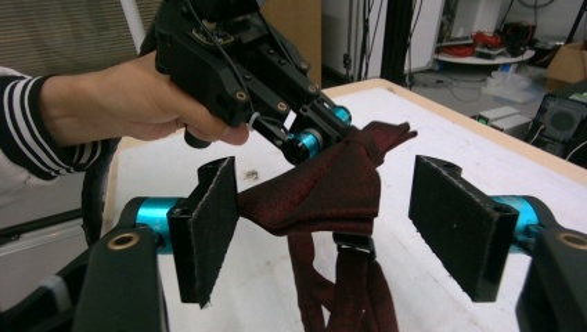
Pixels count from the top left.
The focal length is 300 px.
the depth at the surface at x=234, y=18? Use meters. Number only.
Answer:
0.18
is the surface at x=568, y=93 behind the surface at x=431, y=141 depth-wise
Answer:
yes
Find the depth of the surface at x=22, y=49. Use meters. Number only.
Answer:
2.48
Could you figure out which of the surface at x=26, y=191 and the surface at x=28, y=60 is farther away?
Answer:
surface at x=28, y=60
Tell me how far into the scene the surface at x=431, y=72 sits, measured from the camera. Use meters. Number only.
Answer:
2.75
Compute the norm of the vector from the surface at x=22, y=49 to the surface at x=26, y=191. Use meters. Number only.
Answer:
3.18
